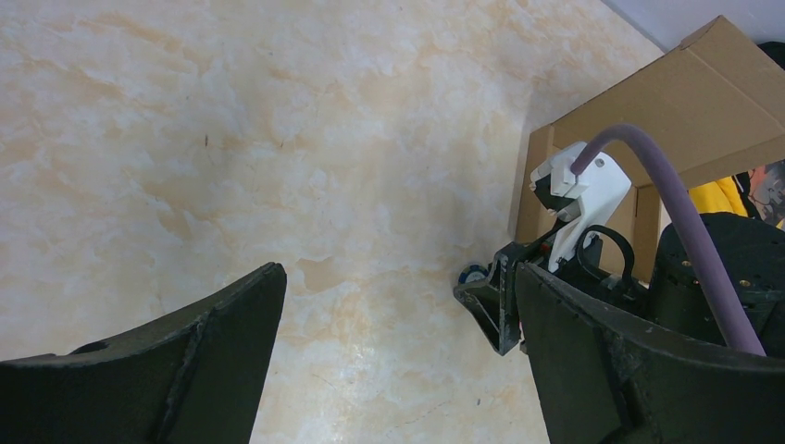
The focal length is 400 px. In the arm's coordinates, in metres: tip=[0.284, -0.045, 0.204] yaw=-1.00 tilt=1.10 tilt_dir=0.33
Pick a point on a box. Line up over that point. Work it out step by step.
Box: pixel (702, 99)
Going straight down, the gripper lands at: (294, 283)
Offset right in the picture ≈ 0.339 m
Offset up in the picture ≈ 0.172 m
Picture right, in the arm's axes = (cos(yaw), sin(yaw)) = (cos(-1.00), sin(-1.00)) = (0.540, -0.841)
Picture up, in the arm's axes = (-sin(yaw), cos(yaw)) = (0.841, 0.540)
Move = offset right × picture right + offset up × picture up = 0.339 × (0.540, -0.841) + 0.172 × (0.841, 0.540) = (0.328, -0.192) m
Goal = tip + move = (0.284, -0.045) + (0.328, -0.192) = (0.612, -0.237) m
Distance to move = √(0.328² + (-0.192)²) = 0.380 m
Lined up before the move (within 0.02 m)? 0.380 ≥ 0.02, so no
